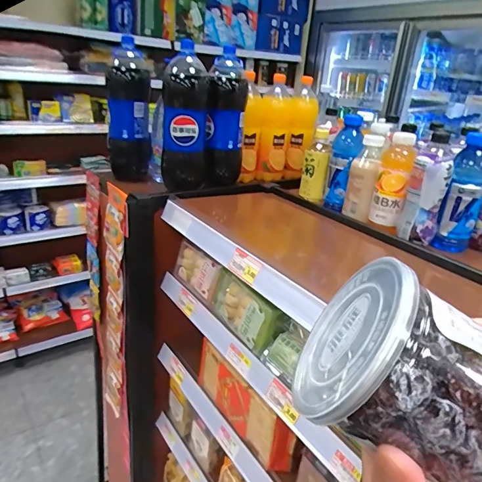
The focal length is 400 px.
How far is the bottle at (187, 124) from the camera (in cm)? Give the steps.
Edges: (186, 38), (184, 190)
Actual span ≈ 34.2 cm
Span in pixels = √((186 − 184)² + (190 − 38)²) = 152 px
Depth = focal length × actual span ÷ span in pixels = 400 × 34.2 ÷ 152 = 90.0 cm
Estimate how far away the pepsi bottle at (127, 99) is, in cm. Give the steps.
Edges: (128, 35), (127, 181)
Actual span ≈ 37.1 cm
Span in pixels = √((128 − 127)² + (181 − 35)²) = 146 px
Depth = focal length × actual span ÷ span in pixels = 400 × 37.1 ÷ 146 = 101.6 cm
